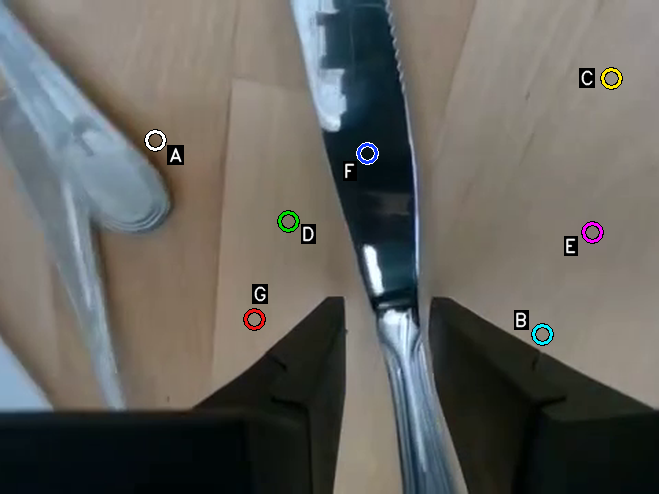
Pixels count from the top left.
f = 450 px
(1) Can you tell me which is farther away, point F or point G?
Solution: point G
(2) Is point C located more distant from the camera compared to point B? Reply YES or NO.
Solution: NO
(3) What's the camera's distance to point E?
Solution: 104 mm
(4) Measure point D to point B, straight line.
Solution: 73 mm
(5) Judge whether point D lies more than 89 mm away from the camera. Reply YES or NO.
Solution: YES
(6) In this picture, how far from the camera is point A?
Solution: 109 mm
